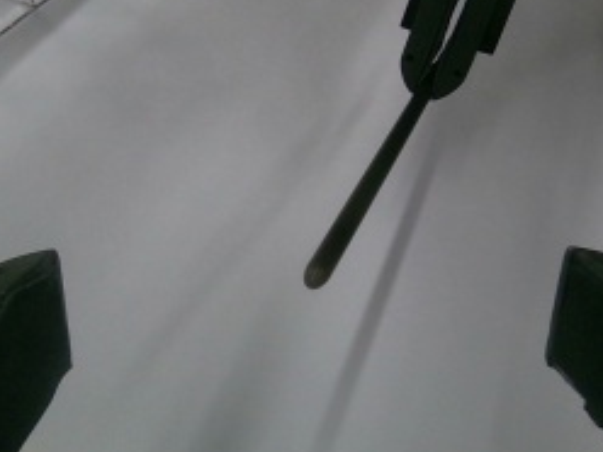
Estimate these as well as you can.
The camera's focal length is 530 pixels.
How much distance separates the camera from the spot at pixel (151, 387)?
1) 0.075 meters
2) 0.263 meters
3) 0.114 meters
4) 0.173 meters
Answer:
4
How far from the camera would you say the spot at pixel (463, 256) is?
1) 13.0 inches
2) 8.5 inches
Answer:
2
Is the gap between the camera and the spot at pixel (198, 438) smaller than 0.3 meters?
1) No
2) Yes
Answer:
2
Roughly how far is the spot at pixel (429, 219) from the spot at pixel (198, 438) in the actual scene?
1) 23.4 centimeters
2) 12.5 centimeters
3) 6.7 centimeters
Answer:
2
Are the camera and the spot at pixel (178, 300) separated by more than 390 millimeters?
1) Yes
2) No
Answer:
2
